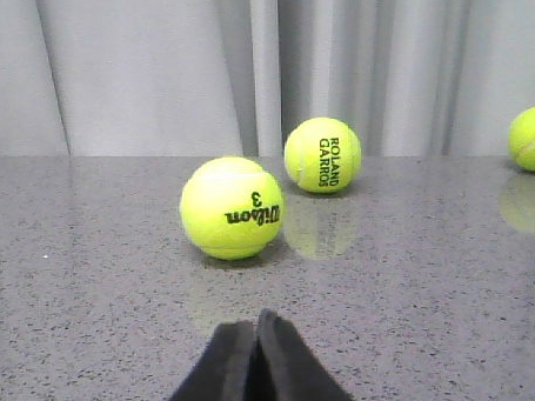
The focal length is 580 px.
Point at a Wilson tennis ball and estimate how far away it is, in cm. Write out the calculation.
Pixel: (231, 201)
Opposite edges: (194, 244), (267, 171)
Span in pixels = √((267 - 194)² + (244 - 171)²) = 103 px
Physical span ≈ 6.6 cm
Depth = focal length × physical span / span in pixels = 580 × 6.6 / 103 = 37.2 cm
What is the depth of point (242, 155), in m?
0.664
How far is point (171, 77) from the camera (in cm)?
62.2
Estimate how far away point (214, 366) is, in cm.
9.8
